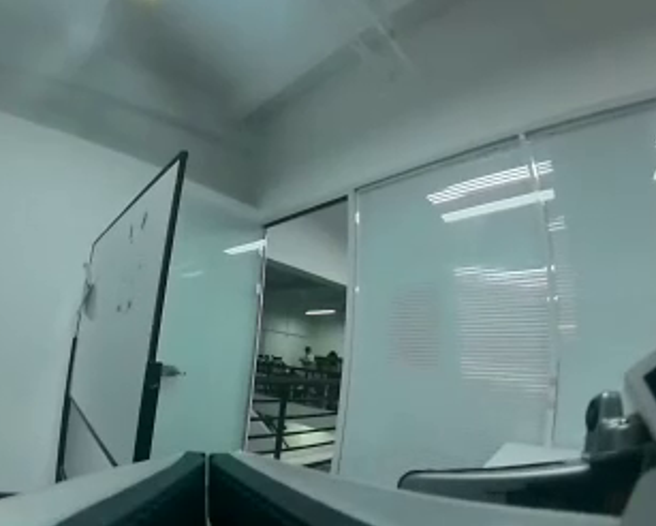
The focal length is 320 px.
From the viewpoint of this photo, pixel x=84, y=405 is 0.97m away.
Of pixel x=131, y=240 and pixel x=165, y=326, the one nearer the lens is pixel x=131, y=240.
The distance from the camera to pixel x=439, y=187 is 2.05m.
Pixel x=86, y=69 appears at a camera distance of 1.88m.
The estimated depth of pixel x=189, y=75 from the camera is 2.50m.
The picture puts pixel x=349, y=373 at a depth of 2.02m.
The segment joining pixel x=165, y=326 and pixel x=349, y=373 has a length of 1.27m.
